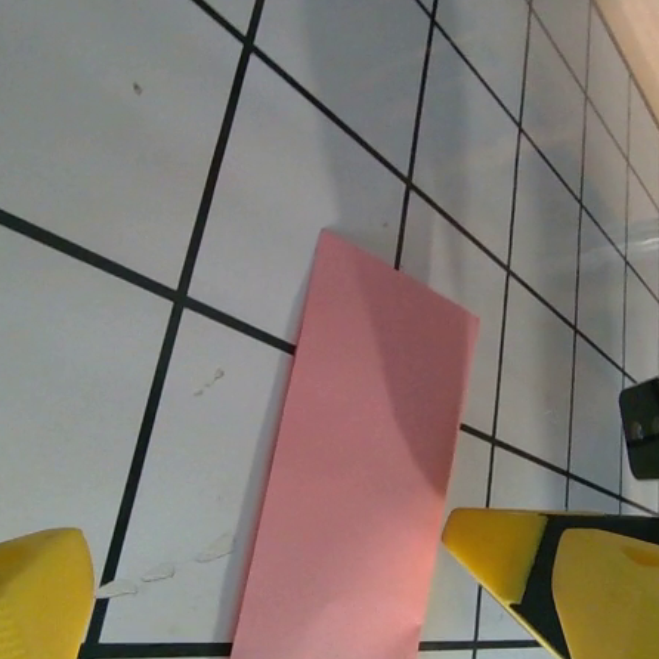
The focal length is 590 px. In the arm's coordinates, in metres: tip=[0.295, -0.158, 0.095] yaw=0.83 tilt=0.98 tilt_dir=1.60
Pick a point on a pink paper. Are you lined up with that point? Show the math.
Pink paper: at (333, 610)
Going straight down, the gripper lands at: (77, 508)
Gap right in the picture ≈ 0.098 m
Gap up in the picture ≈ -0.045 m
Picture right, in the arm's axes = (cos(yaw), sin(yaw)) = (cos(0.83), sin(0.83)) = (0.675, 0.738)
Picture up, in the arm's axes = (-sin(yaw), cos(yaw)) = (-0.738, 0.675)
Move = gap right × picture right + gap up × picture up = 0.098 × (0.675, 0.738) + (-0.045) × (-0.738, 0.675) = (0.099, 0.042) m
New position = tip + move = (0.295, -0.158) + (0.099, 0.042) = (0.394, -0.116) m
Length of the move = √(0.099² + 0.042²) = 0.108 m
Lined up (within 0.02 m)? 0.108 ≥ 0.02, so no
